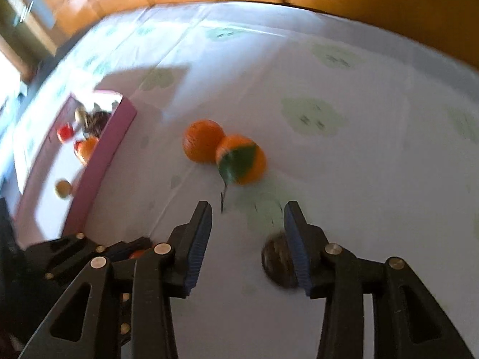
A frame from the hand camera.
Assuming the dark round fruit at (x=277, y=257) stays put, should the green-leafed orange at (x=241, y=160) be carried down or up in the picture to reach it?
down

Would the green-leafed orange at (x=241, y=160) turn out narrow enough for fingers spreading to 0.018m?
no

